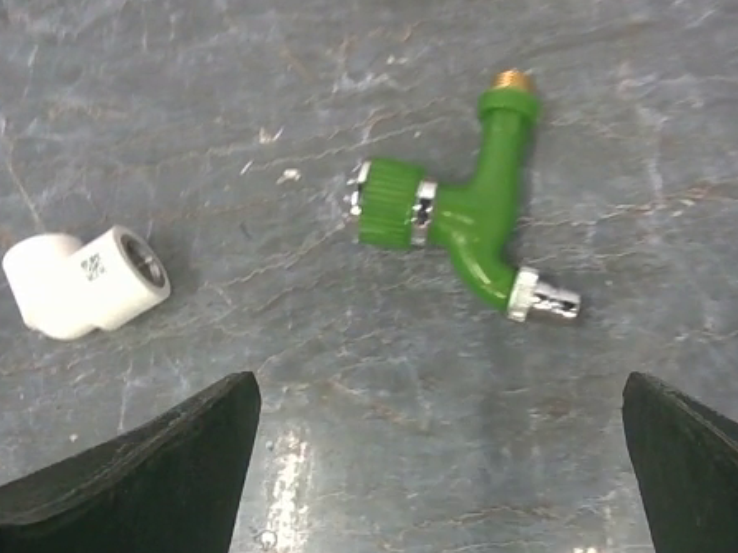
Which image half, left or right, should the arm drop a lid in so it shares a side with the white plastic elbow fitting?
left

If a person looks straight into the lens, is the white plastic elbow fitting on their right side relative to the green faucet?
yes

